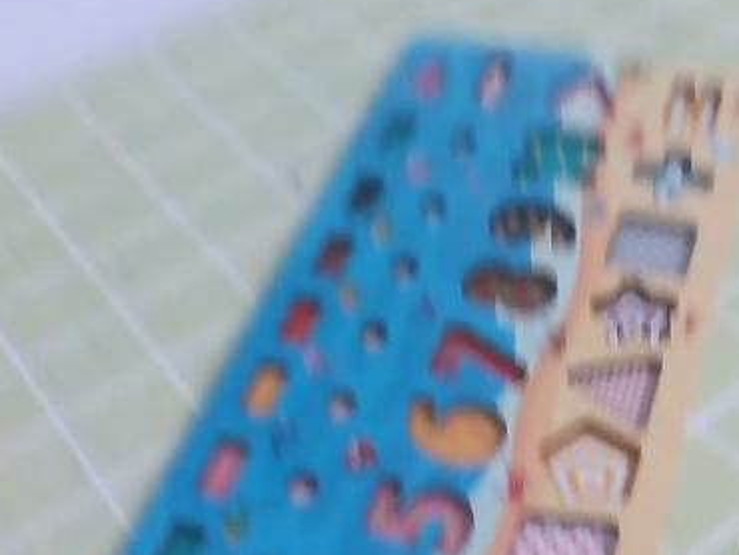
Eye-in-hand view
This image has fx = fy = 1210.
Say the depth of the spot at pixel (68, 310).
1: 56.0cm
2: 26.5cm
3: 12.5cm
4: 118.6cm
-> 1
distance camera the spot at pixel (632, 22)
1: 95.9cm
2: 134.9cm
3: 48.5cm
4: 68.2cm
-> 4
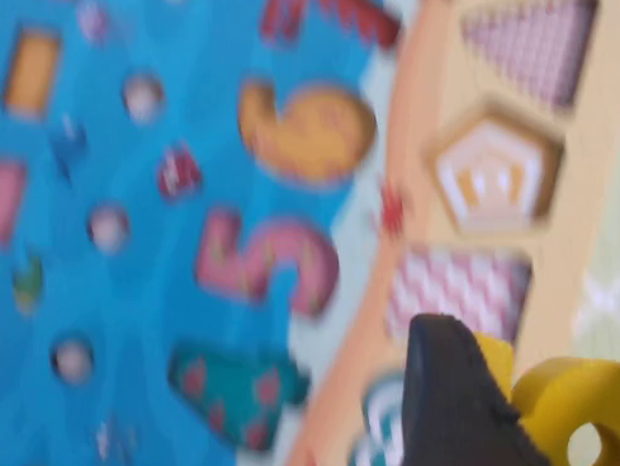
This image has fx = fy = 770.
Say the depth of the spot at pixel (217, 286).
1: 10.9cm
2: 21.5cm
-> 2
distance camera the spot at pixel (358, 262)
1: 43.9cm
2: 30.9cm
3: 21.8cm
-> 3
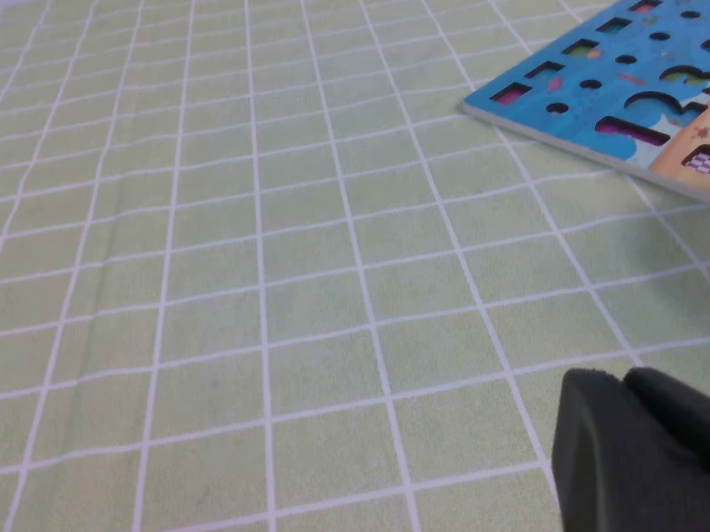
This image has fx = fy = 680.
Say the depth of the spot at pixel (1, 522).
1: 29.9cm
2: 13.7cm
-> 1
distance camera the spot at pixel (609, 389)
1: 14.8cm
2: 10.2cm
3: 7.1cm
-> 2
